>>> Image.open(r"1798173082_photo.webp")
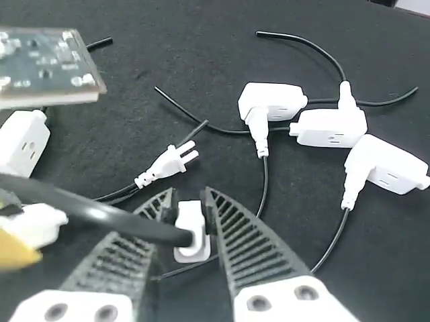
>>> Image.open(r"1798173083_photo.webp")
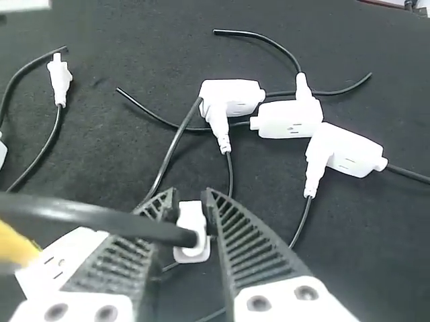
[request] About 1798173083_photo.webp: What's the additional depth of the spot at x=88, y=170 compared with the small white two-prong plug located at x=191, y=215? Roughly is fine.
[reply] ~4 inches.
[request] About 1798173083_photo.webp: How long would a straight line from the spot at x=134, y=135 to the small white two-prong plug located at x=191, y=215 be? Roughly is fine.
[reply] ~6 inches.
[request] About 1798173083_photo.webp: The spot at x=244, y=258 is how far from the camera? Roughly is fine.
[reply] ~4 inches.
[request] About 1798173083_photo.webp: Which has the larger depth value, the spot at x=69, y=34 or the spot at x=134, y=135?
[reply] The spot at x=69, y=34.
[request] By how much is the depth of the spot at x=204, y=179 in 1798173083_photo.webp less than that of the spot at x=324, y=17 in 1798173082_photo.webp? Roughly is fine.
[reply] 4 inches.
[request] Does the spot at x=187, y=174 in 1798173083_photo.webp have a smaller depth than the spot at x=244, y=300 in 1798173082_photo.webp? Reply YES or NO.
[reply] NO.
